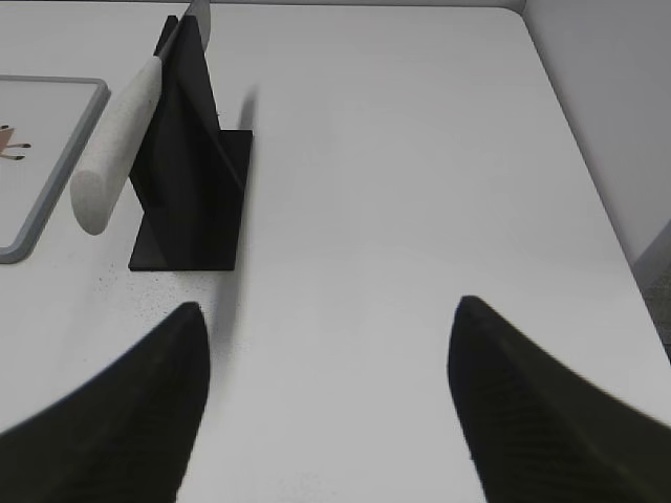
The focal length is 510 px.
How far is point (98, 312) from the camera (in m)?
0.37
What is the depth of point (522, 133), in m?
0.49
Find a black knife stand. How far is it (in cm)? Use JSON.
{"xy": [190, 168], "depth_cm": 37.4}
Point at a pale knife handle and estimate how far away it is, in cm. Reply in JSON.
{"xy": [108, 156], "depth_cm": 25.3}
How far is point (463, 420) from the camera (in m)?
0.11
